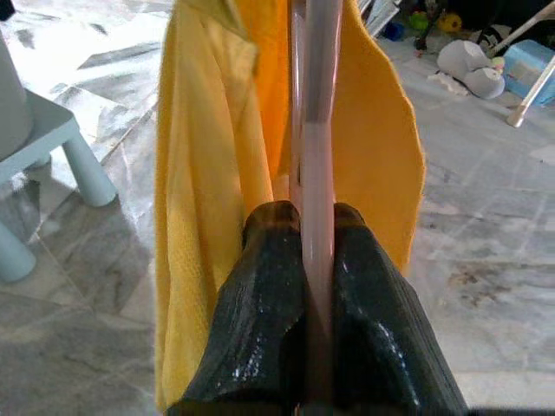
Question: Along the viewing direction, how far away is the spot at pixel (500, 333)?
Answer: Approximately 926 millimetres

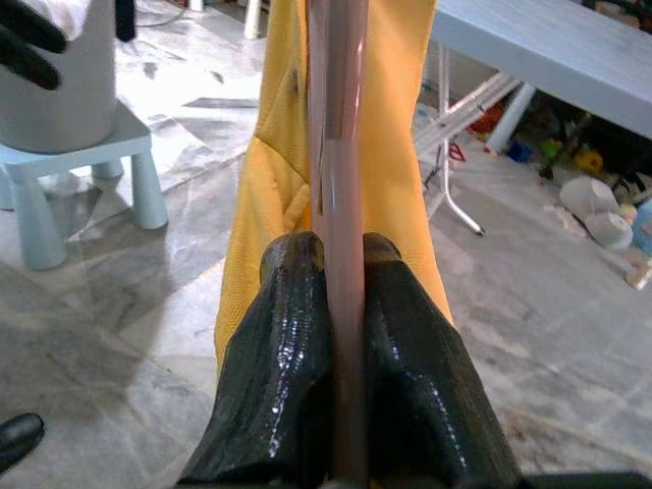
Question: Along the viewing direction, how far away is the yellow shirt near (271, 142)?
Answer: Approximately 133 millimetres

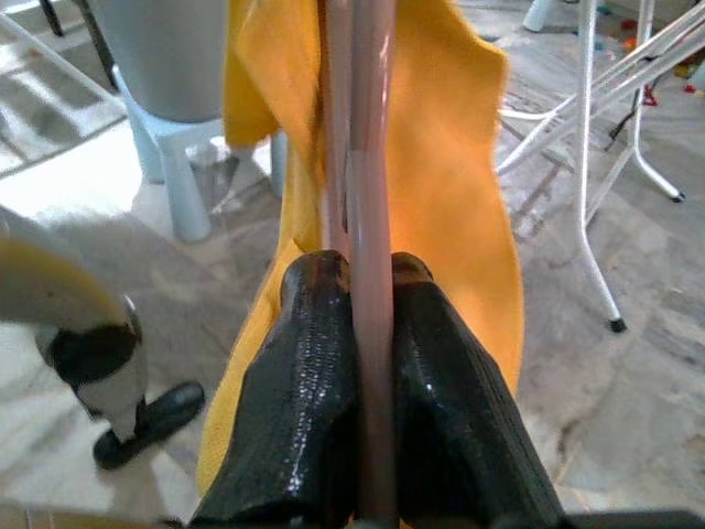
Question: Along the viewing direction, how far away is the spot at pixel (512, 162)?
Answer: Approximately 1003 millimetres

